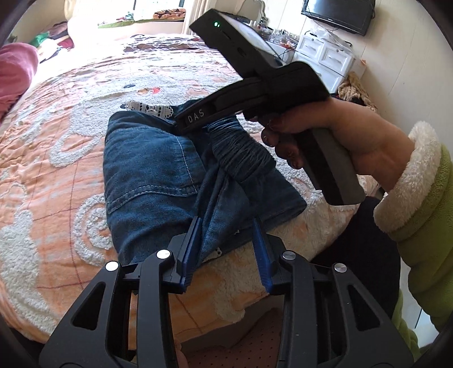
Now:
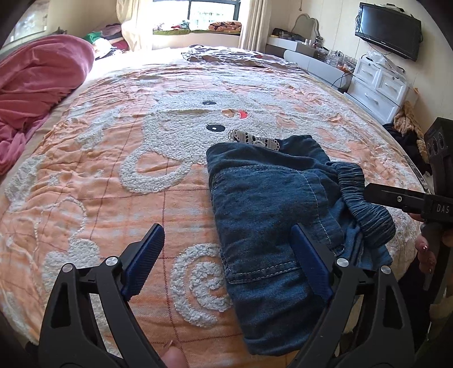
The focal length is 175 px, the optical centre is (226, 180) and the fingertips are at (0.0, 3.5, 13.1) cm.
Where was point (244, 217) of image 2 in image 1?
[118, 158]
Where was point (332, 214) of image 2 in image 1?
[197, 155]
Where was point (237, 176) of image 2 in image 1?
[121, 133]
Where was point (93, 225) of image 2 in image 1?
[30, 199]
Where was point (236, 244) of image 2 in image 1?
[111, 179]
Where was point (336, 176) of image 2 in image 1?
[207, 127]
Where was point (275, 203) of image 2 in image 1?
[143, 145]
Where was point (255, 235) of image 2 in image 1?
[123, 168]
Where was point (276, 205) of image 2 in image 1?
[143, 146]
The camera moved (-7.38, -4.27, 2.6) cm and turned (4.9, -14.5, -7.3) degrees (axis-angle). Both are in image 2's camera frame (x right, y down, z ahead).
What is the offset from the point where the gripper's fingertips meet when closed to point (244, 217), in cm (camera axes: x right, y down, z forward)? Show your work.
In image 1: (118, 158)
Lens distortion: too large to triangulate
Depth by eye ~ 12.5 cm
Right of the camera = (x - centre x) * depth / focal length = (244 - 226) * 12.5 / 175 = 1.3 cm
Down from the camera = (y - centre y) * depth / focal length = (217 - 180) * 12.5 / 175 = 2.6 cm
Offset = (right, down, depth) - fingertips = (1.3, 2.6, 12.5) - (0.0, 3.5, 13.1) = (1.3, -0.9, -0.6) cm
Between the fingers? yes
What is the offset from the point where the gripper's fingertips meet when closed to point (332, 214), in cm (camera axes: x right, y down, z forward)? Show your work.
In image 1: (197, 155)
Lens distortion: too large to triangulate
Depth by eye ~ 12.2 cm
Right of the camera ~ 8.7 cm
Down from the camera ~ 2.8 cm
Offset = (right, down, depth) - fingertips = (8.7, 2.8, 12.2) - (0.0, 3.5, 13.1) = (8.7, -0.7, -0.9) cm
Between the fingers? no
